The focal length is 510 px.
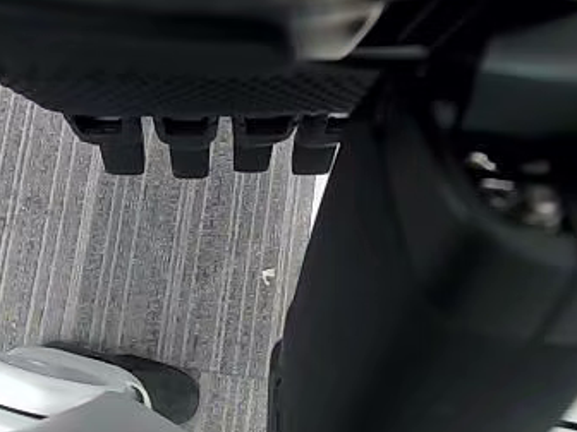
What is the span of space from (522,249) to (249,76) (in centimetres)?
3.5

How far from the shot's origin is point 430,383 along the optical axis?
5.7cm

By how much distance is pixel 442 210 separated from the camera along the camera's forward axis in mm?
50

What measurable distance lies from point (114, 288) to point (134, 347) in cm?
7.2

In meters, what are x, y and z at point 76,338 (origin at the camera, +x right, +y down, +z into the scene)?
(-0.241, 0.139, 0.546)

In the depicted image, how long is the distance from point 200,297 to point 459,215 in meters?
0.565

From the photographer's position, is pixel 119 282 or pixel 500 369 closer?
pixel 500 369

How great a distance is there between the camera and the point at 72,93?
0.222 ft

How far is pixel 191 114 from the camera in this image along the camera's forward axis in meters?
0.079

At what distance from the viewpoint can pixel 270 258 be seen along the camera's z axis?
0.626 meters

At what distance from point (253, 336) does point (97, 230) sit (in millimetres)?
225

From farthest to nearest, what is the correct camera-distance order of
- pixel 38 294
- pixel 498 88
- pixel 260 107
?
pixel 38 294 → pixel 260 107 → pixel 498 88

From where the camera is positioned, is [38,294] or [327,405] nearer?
[327,405]

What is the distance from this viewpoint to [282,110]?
76 mm

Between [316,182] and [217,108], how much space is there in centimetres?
58.9

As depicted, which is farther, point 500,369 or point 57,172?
point 57,172

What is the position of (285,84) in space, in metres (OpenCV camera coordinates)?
(0.000, -0.016, 0.067)

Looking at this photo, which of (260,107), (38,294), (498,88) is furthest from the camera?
(38,294)

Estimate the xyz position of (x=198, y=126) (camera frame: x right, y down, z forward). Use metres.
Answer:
(-0.019, -0.019, 0.110)

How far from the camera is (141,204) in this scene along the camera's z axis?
59.8 centimetres

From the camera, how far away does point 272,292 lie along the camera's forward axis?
618 millimetres

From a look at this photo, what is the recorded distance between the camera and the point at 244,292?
60.9 centimetres
